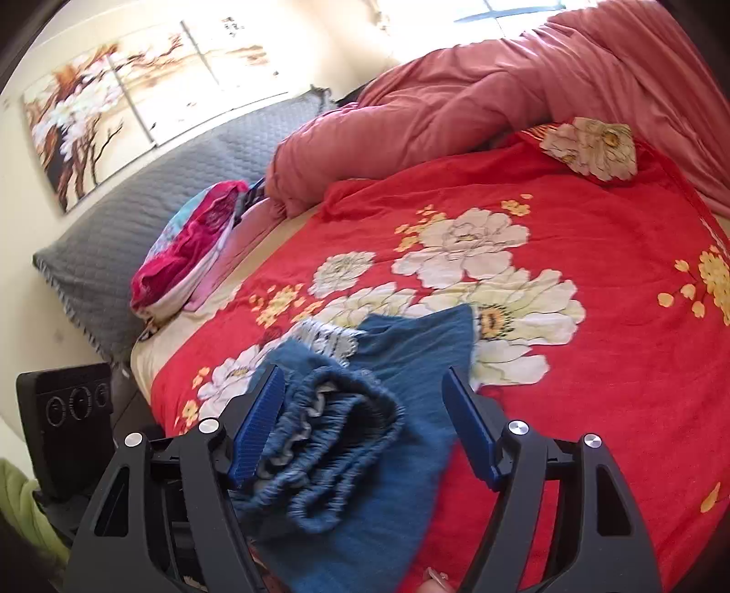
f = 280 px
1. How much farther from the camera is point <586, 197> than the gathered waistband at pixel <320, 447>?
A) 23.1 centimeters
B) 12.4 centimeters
B
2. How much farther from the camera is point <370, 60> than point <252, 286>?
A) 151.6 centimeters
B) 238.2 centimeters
A
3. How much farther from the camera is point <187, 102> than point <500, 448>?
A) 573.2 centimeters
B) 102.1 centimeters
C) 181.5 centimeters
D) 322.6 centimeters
B
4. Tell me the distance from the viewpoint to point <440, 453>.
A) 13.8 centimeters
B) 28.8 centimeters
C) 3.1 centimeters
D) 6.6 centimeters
A
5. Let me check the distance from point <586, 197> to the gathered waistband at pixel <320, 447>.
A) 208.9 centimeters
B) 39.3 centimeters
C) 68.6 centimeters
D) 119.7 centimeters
B
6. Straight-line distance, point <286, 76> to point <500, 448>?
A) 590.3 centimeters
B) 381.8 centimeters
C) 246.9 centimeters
C
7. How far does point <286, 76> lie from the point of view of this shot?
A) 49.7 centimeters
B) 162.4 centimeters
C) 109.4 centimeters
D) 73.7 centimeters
B
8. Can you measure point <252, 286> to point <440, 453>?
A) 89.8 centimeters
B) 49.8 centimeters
B
